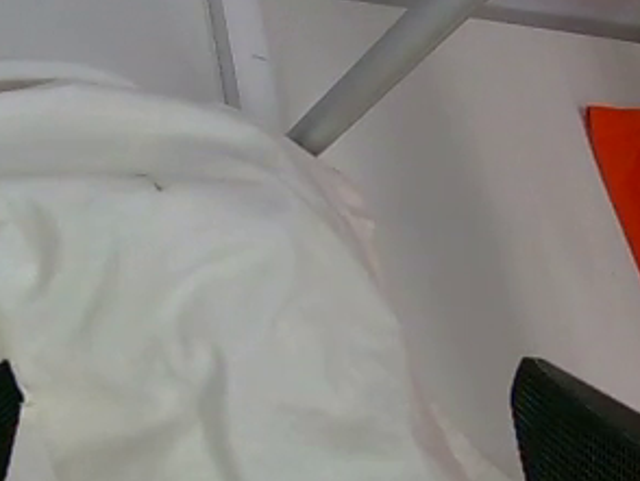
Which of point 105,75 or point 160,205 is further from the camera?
point 105,75

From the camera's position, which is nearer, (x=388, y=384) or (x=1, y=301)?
(x=1, y=301)

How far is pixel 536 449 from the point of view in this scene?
0.455 feet

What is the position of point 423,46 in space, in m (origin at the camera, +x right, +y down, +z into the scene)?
(0.050, -0.095, 0.427)

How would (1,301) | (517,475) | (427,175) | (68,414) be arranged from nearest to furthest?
(1,301)
(68,414)
(517,475)
(427,175)

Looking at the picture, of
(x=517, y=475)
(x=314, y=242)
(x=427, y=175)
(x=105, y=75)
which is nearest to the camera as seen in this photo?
(x=314, y=242)

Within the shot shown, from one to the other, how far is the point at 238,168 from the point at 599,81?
47.9 cm

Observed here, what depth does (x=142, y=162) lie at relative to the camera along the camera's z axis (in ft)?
1.228

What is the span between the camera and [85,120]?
37.9 cm

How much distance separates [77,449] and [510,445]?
312 millimetres

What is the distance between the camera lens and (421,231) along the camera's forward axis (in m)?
0.602

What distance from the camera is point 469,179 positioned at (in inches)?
25.38

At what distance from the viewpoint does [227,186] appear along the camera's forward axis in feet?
1.224

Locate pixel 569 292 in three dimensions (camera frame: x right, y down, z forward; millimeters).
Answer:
(184, 39, 640)

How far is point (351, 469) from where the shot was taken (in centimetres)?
36.3

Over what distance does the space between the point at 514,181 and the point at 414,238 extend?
0.116 metres

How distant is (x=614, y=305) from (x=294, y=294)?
36.8cm

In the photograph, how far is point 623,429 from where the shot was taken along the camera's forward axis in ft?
0.358

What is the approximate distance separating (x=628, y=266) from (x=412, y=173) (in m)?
0.197

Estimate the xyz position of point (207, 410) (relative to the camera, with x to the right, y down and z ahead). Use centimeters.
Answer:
(-4.7, 7.1, 35.1)

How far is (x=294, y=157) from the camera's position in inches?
16.95

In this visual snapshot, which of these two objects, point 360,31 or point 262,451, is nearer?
point 262,451

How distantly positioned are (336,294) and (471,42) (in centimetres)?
38.7
